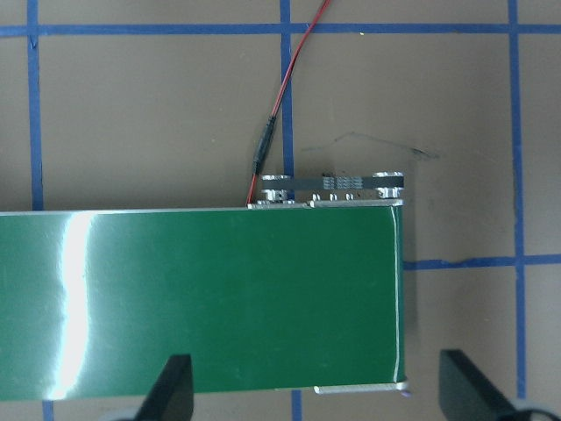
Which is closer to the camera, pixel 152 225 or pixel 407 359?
pixel 152 225

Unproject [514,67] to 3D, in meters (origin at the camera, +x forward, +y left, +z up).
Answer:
(0.415, -0.237, 0.146)

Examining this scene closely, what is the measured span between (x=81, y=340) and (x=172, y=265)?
94 millimetres

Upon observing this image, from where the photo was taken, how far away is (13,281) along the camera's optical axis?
1.065 feet

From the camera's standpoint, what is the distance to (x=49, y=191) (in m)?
0.390

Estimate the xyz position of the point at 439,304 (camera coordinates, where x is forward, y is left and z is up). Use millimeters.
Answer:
(415, -159, -97)

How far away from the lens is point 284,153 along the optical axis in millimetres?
402

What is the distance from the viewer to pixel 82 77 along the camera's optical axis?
1.279 feet

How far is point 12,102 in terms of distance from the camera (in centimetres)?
38.7

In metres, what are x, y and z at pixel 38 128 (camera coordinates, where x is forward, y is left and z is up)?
(0.388, 0.236, 0.078)

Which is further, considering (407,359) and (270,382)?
(407,359)

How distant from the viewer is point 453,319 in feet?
1.365

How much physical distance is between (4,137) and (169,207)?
0.170 meters

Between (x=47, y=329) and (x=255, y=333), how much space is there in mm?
167

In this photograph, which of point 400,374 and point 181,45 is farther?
point 181,45

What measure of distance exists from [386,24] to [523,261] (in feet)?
0.921

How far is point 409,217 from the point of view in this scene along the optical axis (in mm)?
411

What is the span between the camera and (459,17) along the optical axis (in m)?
0.410

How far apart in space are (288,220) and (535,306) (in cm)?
28.8

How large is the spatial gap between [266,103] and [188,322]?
217mm

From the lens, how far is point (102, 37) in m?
0.389
